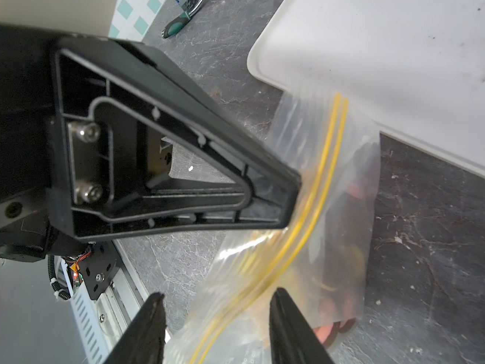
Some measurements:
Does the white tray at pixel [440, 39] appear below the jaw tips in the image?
No.
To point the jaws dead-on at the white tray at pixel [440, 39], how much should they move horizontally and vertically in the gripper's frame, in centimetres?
You'd move 19.9 centimetres right and 8.6 centimetres up.
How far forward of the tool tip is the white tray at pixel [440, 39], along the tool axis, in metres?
Approx. 0.184 metres.
